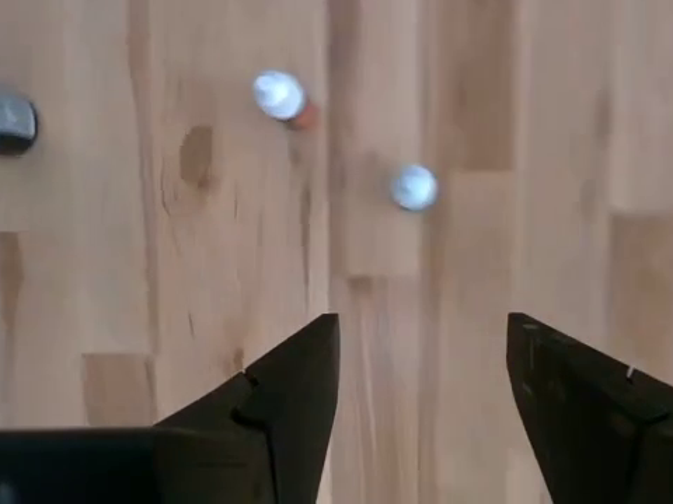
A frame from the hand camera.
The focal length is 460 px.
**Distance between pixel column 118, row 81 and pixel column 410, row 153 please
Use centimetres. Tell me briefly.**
14.9 centimeters or so.

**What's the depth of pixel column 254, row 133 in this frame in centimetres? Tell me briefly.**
22.6 centimeters from the camera.

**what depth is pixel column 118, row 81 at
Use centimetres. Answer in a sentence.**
It's 23.7 centimeters away.

